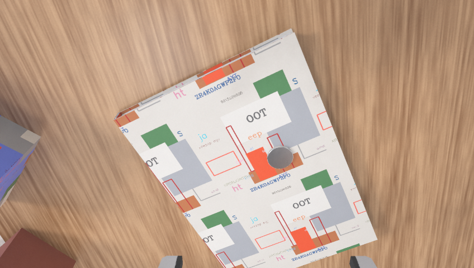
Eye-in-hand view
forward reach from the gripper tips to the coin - 107mm.
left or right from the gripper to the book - Left.
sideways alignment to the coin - 18mm right.
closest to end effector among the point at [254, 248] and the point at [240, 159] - The point at [240, 159].
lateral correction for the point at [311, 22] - Right.
